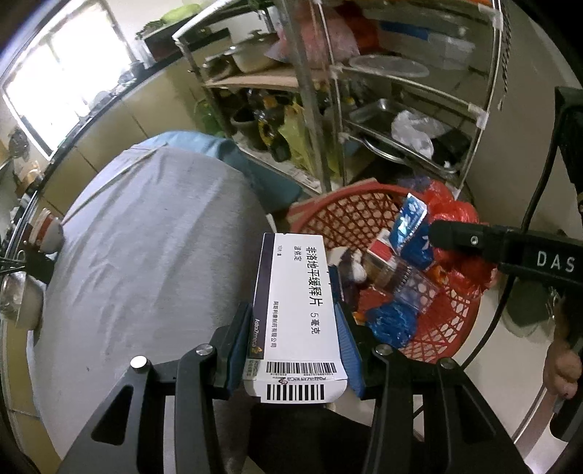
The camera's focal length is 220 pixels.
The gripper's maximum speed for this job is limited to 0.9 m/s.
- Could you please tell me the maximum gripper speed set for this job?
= 0.9 m/s
- The spot at pixel <413, 239> from the spot at pixel <429, 214>, distance in m? No need to be exact. Leave out the unit.
= 0.10
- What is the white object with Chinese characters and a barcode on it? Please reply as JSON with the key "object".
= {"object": "medicine box"}
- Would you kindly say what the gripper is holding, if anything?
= A white medicine box
- hey which is further back, the white medicine box seen at <297, 310> or the table seen at <138, 255>
= table
- Please give distance of the table seen at <138, 255> from the white medicine box seen at <297, 310>. [m] No need to be exact. Leave out the unit.
= 0.25
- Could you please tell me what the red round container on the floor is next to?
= The red container is next to the metal shelving rack.
- Which one's further back, the spot at pixel <429, 214> or the spot at pixel <413, 239>?
= spot at pixel <413, 239>
